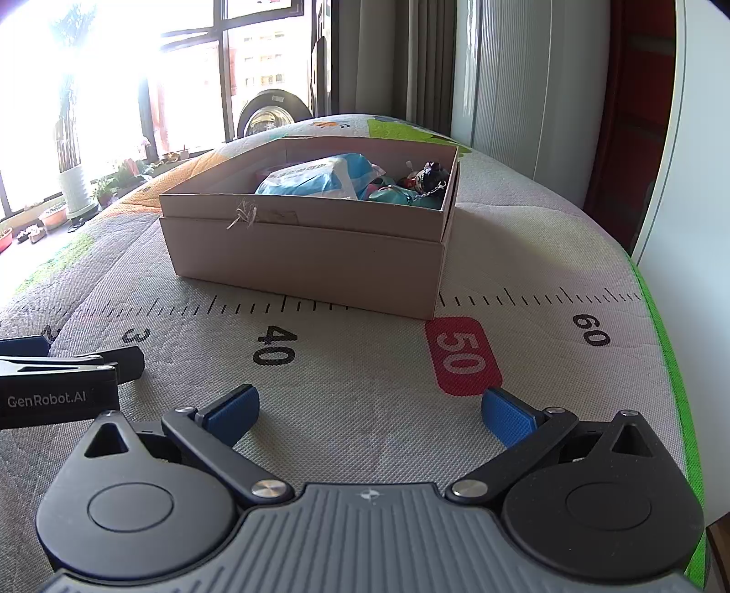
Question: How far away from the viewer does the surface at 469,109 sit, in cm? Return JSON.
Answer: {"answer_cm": 58.2}

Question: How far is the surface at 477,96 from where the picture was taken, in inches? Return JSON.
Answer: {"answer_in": 21.4}

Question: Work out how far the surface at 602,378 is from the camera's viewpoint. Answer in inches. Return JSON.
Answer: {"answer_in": 6.4}

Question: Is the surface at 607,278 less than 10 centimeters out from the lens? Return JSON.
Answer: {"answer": false}

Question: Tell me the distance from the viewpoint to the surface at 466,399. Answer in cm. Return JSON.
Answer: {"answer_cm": 15.6}

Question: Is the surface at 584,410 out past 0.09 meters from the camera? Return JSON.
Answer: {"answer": true}

